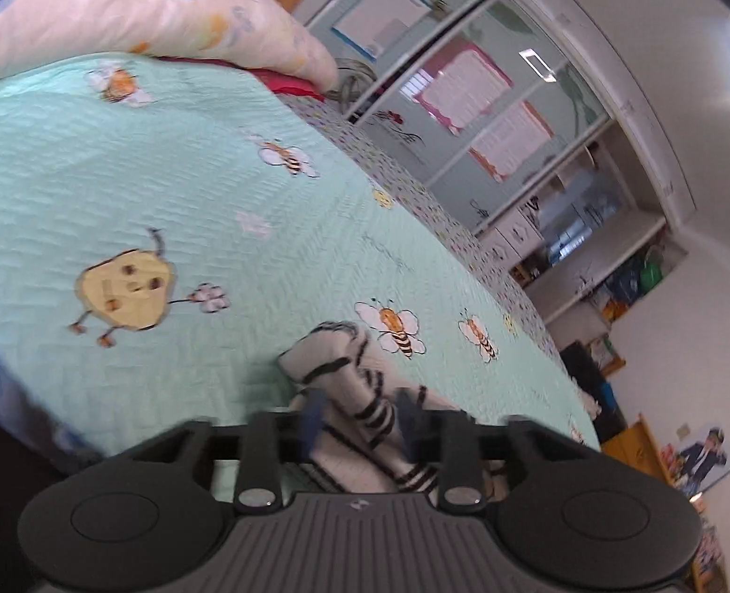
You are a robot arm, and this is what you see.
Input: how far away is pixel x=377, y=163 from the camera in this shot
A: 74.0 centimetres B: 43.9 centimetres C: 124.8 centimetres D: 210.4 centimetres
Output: C
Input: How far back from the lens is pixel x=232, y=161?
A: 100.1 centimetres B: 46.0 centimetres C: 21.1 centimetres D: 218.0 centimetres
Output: B
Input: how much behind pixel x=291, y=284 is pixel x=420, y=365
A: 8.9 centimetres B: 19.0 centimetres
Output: A
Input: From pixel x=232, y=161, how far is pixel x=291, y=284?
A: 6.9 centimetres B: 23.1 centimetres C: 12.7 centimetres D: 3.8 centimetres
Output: B
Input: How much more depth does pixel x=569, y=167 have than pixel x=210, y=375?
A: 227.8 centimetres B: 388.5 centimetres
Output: A
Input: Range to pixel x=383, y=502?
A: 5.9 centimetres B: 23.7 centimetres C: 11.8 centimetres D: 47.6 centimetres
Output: A
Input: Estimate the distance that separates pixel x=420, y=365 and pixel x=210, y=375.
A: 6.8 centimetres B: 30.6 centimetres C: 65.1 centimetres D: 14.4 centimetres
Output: B
